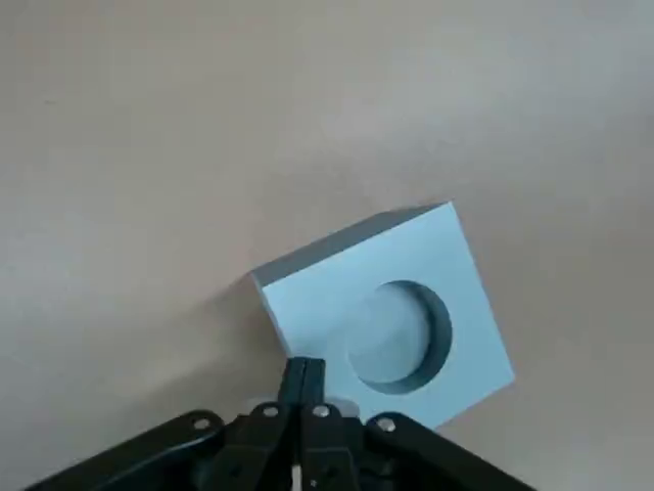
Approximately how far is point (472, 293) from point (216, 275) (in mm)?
135

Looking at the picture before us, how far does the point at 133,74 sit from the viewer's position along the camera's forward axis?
0.205 m

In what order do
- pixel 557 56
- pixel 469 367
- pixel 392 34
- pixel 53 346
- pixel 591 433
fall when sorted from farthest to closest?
pixel 591 433, pixel 557 56, pixel 392 34, pixel 53 346, pixel 469 367

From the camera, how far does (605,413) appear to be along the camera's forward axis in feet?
0.952

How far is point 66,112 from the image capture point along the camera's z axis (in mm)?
199

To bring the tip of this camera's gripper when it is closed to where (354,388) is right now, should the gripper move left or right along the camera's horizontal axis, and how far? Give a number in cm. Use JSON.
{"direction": "right", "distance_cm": 1.9}

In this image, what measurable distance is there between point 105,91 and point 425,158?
7.16 inches

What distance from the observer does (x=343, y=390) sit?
0.164m

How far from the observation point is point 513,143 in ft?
0.850

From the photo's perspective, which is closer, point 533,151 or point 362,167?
point 362,167

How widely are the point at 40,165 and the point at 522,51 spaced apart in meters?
0.291

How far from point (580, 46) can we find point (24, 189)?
348 mm

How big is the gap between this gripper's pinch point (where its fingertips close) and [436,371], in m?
0.059

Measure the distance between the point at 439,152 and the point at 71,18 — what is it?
0.212m

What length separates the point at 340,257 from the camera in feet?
0.525

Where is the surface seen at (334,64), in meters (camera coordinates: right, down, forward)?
(0.003, -0.108, 0.229)

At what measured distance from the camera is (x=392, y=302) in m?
0.180

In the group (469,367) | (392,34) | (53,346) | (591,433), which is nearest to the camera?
(469,367)

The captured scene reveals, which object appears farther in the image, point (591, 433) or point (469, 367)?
point (591, 433)

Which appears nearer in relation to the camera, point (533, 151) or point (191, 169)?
point (191, 169)

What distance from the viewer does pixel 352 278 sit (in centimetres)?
16.1

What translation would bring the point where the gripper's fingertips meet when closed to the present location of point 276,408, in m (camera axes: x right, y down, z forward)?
(-0.007, -0.006, -0.044)

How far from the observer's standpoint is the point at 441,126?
0.247 m

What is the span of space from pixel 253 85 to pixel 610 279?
0.277 meters

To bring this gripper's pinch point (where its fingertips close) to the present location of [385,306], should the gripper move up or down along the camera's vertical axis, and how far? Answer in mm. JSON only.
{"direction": "up", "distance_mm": 26}

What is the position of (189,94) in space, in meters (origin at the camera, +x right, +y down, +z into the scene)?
(-0.075, -0.084, 0.212)

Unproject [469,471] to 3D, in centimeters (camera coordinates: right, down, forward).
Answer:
(3.0, 4.7, 8.4)
